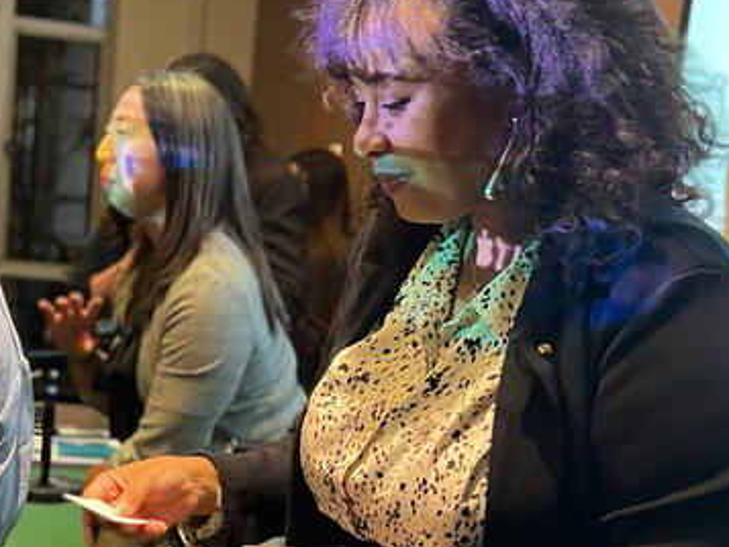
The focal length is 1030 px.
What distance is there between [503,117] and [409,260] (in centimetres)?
26

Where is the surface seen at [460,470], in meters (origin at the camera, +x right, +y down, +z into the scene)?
(0.09, 0.18, 0.94)

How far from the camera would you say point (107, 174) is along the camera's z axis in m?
2.21

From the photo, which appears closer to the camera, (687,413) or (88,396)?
(687,413)

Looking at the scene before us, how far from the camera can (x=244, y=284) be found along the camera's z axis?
2092 mm

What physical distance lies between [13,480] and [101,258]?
6.68 ft

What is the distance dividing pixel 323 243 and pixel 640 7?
220 cm

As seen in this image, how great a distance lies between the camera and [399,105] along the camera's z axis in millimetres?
966

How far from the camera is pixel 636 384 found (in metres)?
0.85

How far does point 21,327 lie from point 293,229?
8.91 feet

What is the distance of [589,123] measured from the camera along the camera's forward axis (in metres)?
0.91

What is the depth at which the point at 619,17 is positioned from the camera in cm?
93

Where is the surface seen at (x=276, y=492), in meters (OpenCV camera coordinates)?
(-0.10, 0.24, 1.14)

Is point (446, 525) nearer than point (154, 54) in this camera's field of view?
Yes

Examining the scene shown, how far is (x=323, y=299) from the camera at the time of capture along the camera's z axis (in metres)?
2.96

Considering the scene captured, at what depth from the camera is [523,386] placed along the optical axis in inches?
35.7

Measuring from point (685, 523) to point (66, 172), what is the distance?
17.6ft

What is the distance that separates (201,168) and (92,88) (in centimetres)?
393

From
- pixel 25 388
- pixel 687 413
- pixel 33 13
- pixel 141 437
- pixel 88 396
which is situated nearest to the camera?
pixel 687 413

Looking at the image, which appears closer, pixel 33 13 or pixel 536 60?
pixel 536 60

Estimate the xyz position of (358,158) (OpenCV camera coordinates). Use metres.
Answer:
(-0.01, -0.12, 1.08)

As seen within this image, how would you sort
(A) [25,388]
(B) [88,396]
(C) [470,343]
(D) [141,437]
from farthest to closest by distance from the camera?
(B) [88,396]
(D) [141,437]
(A) [25,388]
(C) [470,343]

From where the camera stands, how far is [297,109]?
4.99 metres
